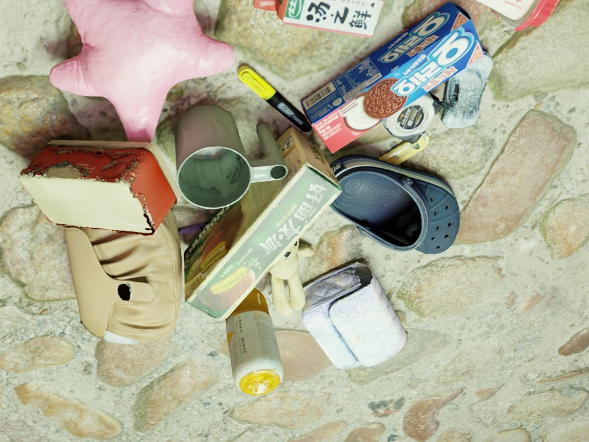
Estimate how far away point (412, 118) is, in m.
0.685
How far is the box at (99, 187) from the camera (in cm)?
63.4
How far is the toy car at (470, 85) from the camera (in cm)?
69.7
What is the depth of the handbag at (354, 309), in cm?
91.6
